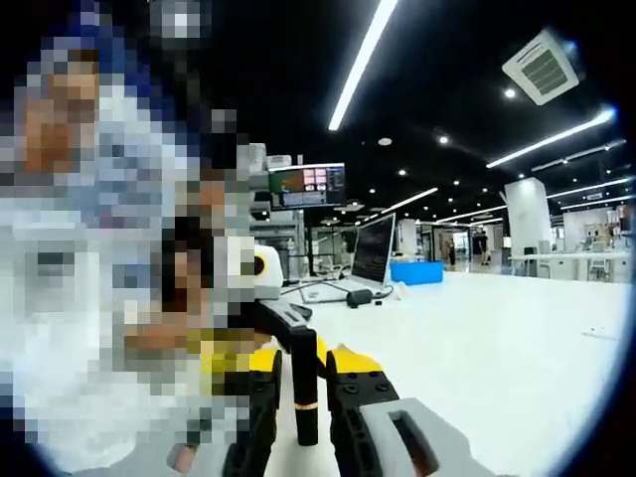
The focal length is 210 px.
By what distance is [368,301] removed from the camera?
56.3cm

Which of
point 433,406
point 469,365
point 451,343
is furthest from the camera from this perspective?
point 451,343

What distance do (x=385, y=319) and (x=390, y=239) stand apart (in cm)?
29.3

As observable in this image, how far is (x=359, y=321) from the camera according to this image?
43.3 centimetres

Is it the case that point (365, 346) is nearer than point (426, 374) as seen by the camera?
No

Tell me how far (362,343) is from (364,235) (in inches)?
24.31

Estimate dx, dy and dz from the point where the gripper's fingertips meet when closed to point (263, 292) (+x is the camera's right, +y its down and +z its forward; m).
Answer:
(-0.061, -0.009, 0.091)

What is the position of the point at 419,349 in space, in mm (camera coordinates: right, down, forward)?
(170, 154, 265)

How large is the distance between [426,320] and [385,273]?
0.238 meters

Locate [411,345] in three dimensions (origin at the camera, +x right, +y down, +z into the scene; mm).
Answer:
(164, 154, 282)

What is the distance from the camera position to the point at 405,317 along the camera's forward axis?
0.437 m

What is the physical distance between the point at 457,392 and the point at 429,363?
78mm

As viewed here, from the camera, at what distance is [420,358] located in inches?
9.26

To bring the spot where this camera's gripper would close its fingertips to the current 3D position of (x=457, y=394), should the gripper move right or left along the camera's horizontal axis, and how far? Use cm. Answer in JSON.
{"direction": "right", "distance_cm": 14.1}

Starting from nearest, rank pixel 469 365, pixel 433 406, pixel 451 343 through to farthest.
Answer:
pixel 433 406 < pixel 469 365 < pixel 451 343

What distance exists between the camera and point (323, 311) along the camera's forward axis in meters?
0.523

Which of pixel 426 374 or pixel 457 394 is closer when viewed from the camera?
pixel 457 394

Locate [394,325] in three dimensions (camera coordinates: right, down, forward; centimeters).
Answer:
(17.6, 15.8, 39.2)

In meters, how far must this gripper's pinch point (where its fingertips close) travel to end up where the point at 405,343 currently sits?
0.243

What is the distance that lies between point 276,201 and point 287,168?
10.92 inches

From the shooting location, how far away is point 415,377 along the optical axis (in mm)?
190

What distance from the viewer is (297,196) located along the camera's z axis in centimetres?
159.5

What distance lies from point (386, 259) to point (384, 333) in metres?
0.328

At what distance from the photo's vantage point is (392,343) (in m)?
0.301

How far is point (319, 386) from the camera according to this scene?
193mm
